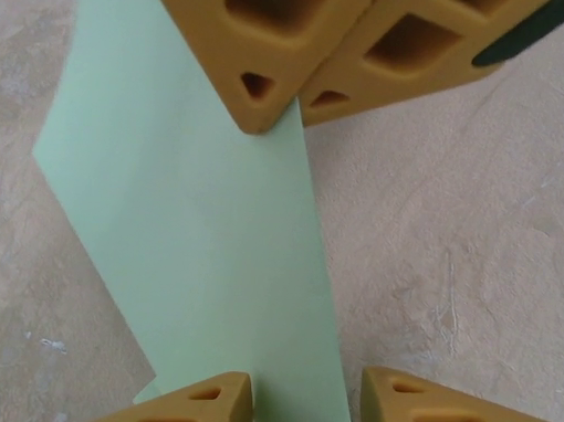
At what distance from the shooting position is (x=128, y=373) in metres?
0.140

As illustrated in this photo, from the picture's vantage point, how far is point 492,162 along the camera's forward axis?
0.142m

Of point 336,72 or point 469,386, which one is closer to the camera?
point 336,72

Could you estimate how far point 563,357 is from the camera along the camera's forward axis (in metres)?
0.111

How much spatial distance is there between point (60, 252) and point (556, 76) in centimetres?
19.6

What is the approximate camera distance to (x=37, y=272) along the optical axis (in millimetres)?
168

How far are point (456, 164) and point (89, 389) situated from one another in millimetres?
144

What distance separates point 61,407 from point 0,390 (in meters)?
0.026

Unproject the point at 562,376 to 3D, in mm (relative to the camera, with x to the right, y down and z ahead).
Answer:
(75, 44, 110)

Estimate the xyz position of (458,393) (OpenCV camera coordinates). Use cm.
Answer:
(3.1, 3.2, 7.4)

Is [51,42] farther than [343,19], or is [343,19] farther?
[51,42]

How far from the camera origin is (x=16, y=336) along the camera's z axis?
0.157 metres

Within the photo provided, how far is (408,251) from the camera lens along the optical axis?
0.135 m

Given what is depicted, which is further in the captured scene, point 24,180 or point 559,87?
point 24,180

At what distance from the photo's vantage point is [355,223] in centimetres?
14.4

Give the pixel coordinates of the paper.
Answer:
(194, 222)

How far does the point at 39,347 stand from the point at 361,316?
114 mm

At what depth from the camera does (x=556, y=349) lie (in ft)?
0.369
